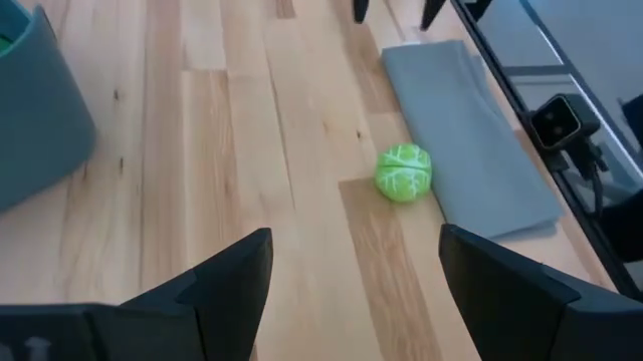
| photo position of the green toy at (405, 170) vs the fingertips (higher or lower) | higher |
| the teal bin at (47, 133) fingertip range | 23.1 cm |
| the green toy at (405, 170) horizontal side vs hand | right |
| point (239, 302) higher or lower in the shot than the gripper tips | lower |
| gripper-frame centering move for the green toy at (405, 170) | right 5.7 cm / down 2.7 cm |
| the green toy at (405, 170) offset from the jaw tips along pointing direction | 16.3 cm |
